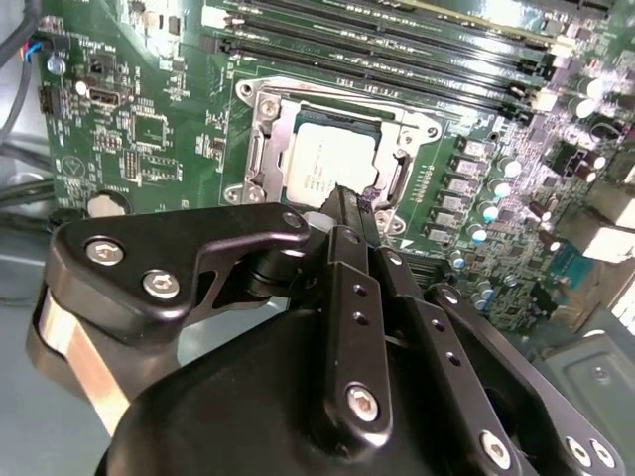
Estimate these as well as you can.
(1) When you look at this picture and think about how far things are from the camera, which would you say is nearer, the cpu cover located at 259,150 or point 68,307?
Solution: point 68,307
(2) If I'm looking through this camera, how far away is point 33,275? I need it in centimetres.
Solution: roughly 22.0cm
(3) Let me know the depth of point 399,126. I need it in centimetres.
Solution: roughly 18.9cm
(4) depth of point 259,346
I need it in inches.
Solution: roughly 2.9in
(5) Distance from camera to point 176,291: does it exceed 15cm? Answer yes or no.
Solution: no
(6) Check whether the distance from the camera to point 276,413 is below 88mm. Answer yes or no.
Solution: yes
